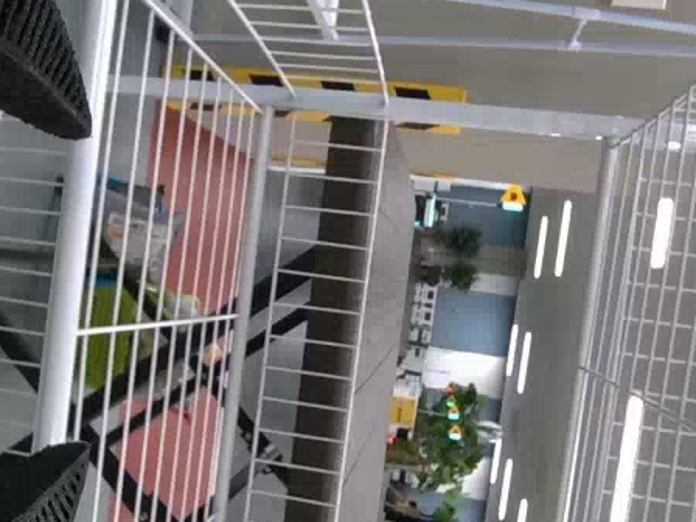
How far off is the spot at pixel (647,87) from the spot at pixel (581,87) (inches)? approx 5.5 in
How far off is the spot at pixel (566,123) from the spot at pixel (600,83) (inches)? approx 43.0 in
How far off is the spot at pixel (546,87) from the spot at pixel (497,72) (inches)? approx 4.6 in
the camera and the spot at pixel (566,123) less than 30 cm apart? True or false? false
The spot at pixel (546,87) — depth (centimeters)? About 145.7 cm from the camera.
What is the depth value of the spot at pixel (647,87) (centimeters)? Roughly 141.1 cm from the viewpoint.
